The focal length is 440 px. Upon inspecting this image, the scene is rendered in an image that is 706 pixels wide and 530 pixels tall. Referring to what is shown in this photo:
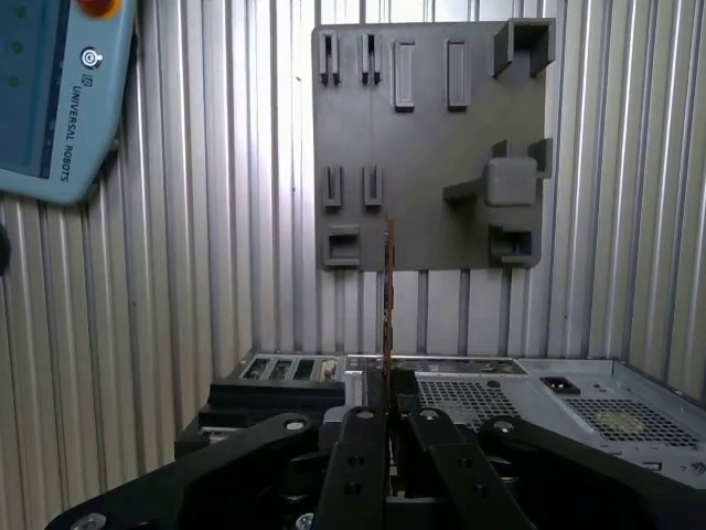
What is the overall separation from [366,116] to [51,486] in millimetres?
480

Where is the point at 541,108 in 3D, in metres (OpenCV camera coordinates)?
(0.167, -0.143, 0.386)

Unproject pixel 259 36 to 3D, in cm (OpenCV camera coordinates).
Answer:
(-8.4, -20.7, 38.6)

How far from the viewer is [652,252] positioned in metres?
0.405

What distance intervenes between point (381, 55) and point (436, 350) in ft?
0.888

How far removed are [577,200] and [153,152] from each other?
392 millimetres

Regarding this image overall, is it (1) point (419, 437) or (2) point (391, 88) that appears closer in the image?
(1) point (419, 437)

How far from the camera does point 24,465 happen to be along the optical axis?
0.437 meters

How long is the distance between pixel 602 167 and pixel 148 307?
0.444 m

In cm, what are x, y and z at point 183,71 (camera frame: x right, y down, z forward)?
(-15.3, -17.8, 38.9)

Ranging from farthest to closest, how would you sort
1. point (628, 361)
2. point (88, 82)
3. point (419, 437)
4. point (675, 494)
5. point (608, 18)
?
point (628, 361) > point (608, 18) > point (88, 82) > point (419, 437) > point (675, 494)

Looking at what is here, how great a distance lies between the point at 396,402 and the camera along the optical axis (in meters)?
0.137

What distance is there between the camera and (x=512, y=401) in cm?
31.7

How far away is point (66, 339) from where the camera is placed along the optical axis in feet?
1.371

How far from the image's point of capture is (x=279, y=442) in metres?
0.104

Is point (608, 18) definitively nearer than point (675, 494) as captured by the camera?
No

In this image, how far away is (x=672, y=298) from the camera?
0.409 m

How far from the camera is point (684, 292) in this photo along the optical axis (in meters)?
0.408

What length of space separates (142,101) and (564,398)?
0.446m

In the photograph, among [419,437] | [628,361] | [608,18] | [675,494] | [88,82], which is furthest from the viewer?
[628,361]

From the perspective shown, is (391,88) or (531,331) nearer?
(391,88)

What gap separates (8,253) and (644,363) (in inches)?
24.31

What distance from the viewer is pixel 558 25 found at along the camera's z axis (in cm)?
38.5
